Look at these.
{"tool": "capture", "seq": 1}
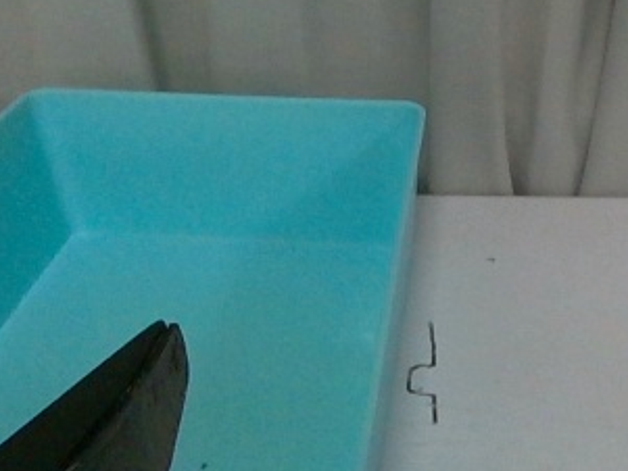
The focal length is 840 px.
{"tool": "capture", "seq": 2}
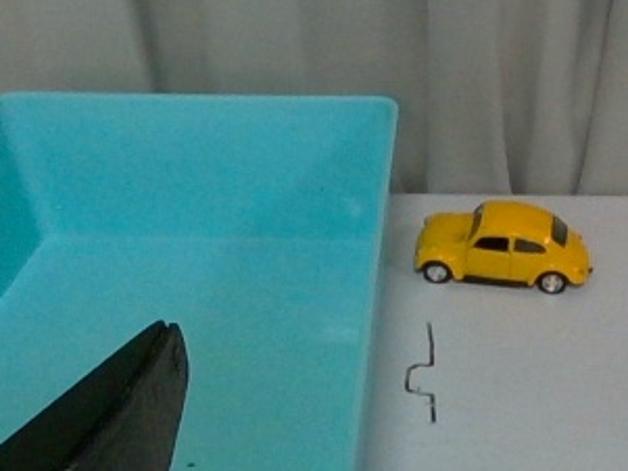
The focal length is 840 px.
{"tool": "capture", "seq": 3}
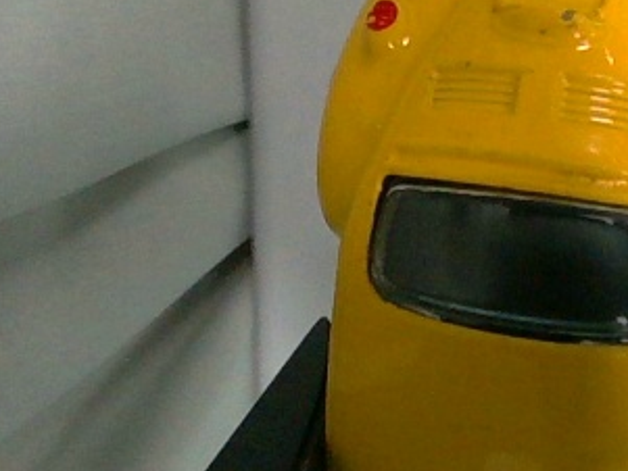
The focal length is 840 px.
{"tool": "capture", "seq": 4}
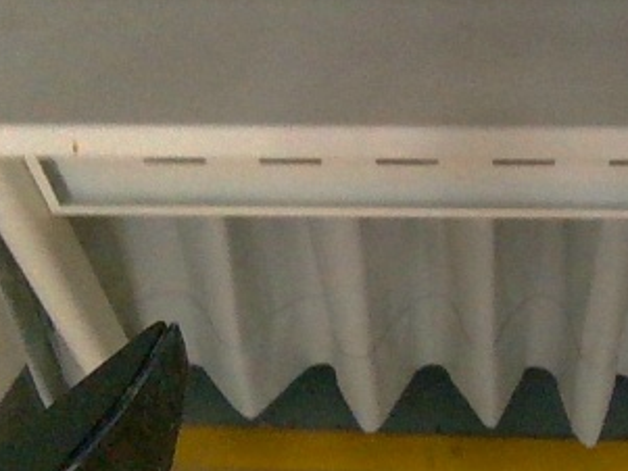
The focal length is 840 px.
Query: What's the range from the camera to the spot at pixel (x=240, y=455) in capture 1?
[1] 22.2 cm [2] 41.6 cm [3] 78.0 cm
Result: [2] 41.6 cm
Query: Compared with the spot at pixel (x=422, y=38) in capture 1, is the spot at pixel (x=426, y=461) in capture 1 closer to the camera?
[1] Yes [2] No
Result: [1] Yes
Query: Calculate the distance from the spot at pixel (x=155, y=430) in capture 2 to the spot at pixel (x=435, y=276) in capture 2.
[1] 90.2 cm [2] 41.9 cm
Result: [2] 41.9 cm
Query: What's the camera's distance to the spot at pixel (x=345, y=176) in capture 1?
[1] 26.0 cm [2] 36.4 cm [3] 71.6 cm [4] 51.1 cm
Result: [4] 51.1 cm
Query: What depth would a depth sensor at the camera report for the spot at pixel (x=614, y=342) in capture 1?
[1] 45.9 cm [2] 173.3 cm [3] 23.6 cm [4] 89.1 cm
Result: [1] 45.9 cm
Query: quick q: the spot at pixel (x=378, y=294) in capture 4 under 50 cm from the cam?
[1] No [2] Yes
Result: [1] No
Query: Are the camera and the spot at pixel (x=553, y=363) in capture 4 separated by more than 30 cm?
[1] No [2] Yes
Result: [2] Yes
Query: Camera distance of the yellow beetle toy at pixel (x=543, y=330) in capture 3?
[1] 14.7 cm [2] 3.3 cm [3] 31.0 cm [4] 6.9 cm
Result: [4] 6.9 cm
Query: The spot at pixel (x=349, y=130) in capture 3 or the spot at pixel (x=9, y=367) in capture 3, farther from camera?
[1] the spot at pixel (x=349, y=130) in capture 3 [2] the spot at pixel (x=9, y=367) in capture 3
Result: [2] the spot at pixel (x=9, y=367) in capture 3
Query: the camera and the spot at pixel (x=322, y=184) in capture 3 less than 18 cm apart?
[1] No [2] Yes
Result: [2] Yes
